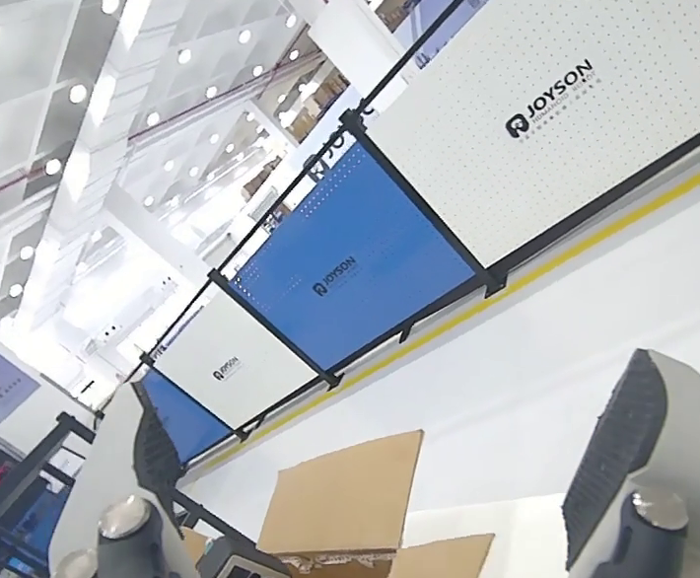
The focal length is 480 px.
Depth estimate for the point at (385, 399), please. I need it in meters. 2.588 m
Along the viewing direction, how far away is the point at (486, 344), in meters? 2.171 m
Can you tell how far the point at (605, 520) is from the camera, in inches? 2.7 in
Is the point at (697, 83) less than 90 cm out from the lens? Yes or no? no
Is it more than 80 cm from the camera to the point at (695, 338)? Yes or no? yes
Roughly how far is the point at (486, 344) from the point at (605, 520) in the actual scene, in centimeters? 219.7 cm
